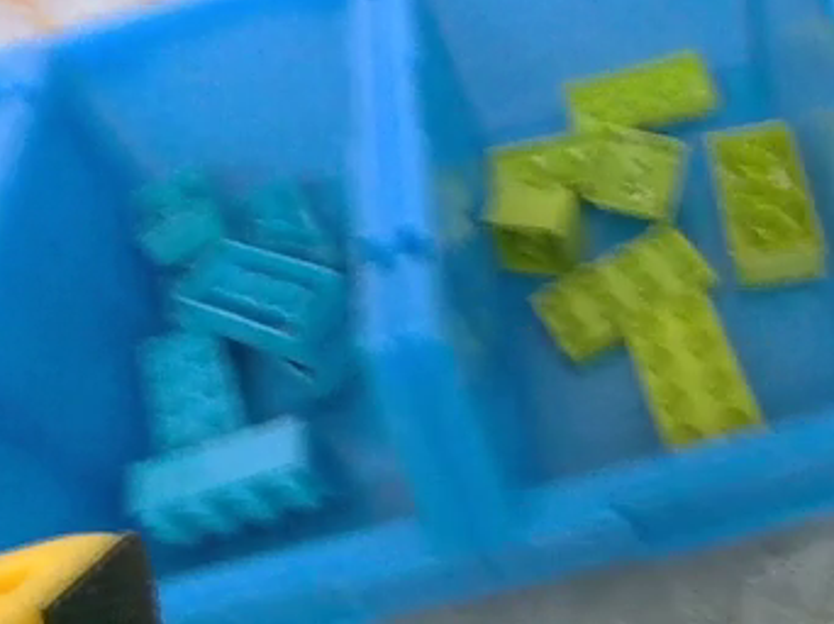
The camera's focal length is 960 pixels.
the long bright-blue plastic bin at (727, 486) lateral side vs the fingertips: right
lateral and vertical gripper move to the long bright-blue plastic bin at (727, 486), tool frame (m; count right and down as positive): (0.051, 0.108)
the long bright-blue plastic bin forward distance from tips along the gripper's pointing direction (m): 0.136
